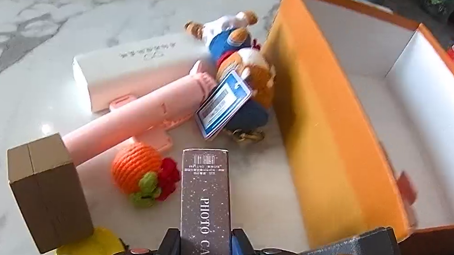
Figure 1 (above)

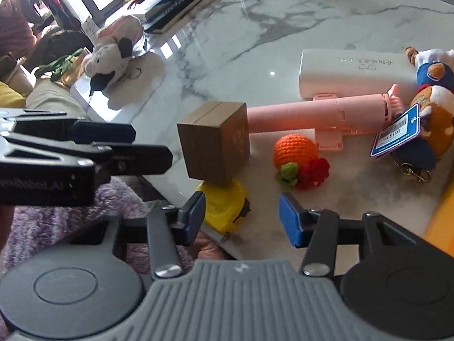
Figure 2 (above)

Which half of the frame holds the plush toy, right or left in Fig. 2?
Right
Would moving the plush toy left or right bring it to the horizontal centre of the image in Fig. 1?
Right
